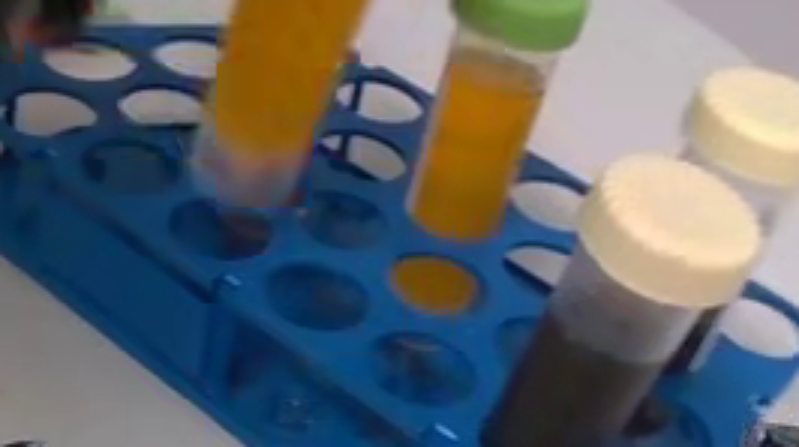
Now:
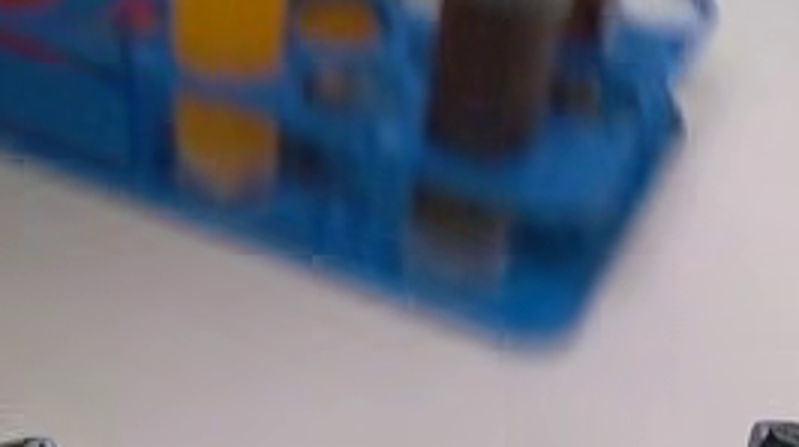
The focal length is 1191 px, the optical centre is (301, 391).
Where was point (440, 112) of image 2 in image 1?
[502, 424]
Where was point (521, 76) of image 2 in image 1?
[588, 418]
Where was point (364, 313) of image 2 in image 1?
out of view
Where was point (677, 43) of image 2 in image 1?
[768, 383]
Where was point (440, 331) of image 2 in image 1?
out of view
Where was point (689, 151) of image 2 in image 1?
out of view
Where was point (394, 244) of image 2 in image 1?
out of view
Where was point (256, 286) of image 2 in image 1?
out of view
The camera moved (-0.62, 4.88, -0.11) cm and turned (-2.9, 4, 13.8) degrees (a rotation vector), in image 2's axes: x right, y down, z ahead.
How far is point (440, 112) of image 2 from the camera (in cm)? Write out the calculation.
Same point in image 1: (502, 424)
Lens distortion: small
With the camera's turn undone = (502, 424) rotated by (2.9, -4, -13.8) degrees = (413, 326)
Parallax in y = 326 − 112 = 214 px
Pixels from centre = 326 − 391 = -65 px
Depth = (focal length × move down − pixels from centre × move ahead) ÷ parallax = (1191 × 4.88 − (-65) × (-0.11)) ÷ 214 = (5812.08 − 7.15) ÷ 214 = 5804.93 ÷ 214 = 27.1 cm
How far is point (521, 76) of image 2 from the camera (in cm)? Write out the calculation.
Same point in image 1: (588, 418)
Lens distortion: small
With the camera's turn undone = (588, 418) rotated by (2.9, -4, -13.8) degrees = (493, 300)
Parallax in y = 300 − 76 = 224 px
Pixels from centre = 300 − 391 = -91 px
Depth = (focal length × move down − pixels from centre × move ahead) ÷ parallax = (1191 × 4.88 − (-91) × (-0.11)) ÷ 224 = (5812.08 − 10.01) ÷ 224 = 5802.07 ÷ 224 = 25.9 cm
